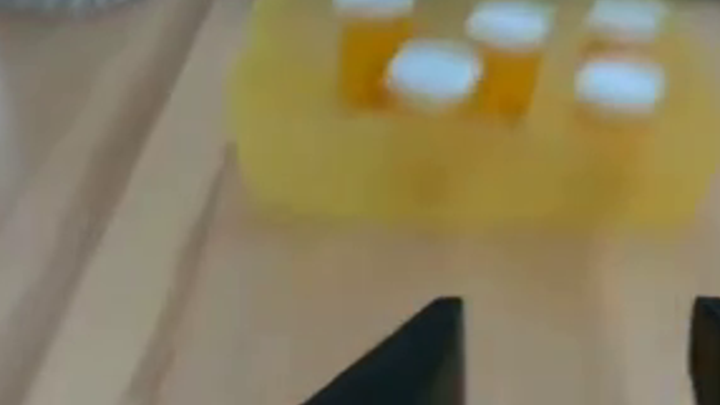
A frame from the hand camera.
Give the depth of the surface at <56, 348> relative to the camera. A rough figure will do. 35 cm
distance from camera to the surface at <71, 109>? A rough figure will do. 50 cm
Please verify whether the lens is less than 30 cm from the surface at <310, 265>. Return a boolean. false
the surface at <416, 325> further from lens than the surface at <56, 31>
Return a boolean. false
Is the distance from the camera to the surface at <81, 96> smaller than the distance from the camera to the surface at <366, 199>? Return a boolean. false
